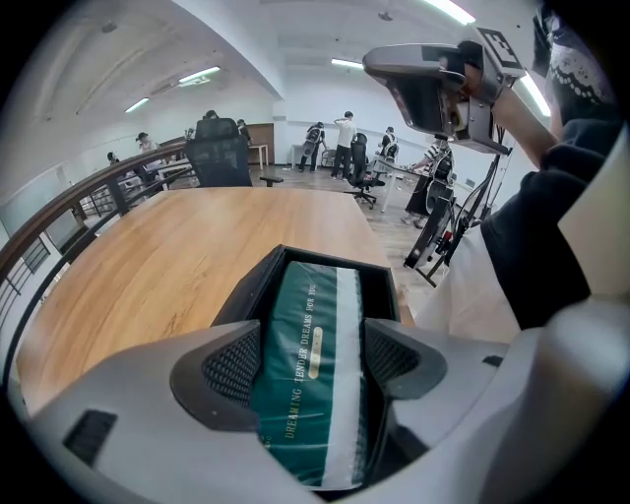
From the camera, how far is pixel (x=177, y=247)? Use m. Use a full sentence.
Relative to the camera, pixel (x=177, y=247) sits at a depth of 0.27 m.
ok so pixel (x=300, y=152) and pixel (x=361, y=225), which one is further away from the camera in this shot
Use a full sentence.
Of pixel (x=300, y=152) and pixel (x=361, y=225), the one with the larger depth is pixel (x=300, y=152).
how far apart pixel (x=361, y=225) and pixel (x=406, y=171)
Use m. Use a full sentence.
Pixel (x=406, y=171) lies at a distance from pixel (x=361, y=225) of about 2.11 m.
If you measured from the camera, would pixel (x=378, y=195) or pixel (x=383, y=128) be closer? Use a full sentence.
Comparing how far pixel (x=378, y=195) and pixel (x=383, y=128) are from the camera, the nearer is pixel (x=378, y=195).
